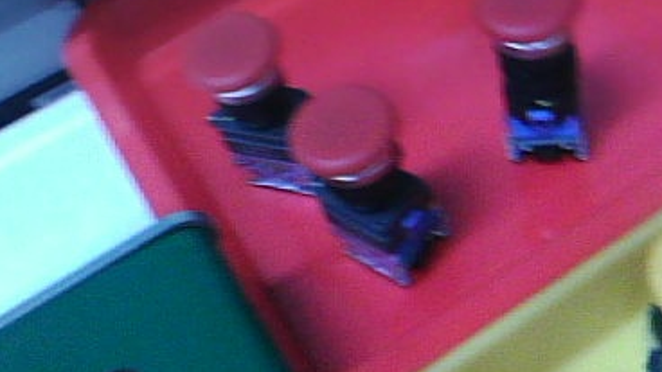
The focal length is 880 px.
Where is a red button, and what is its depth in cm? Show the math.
Pixel: (529, 0)
Endpoints: (475, 1), (578, 1)
Apparent size = 578 − 475 = 103 px
Real size ≈ 3.5 cm
Distance from the camera = focal length × real size ÷ apparent size = 880 × 3.5 ÷ 103 = 29.9 cm
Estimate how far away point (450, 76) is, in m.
0.398
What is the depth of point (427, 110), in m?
0.389
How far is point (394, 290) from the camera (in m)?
0.342
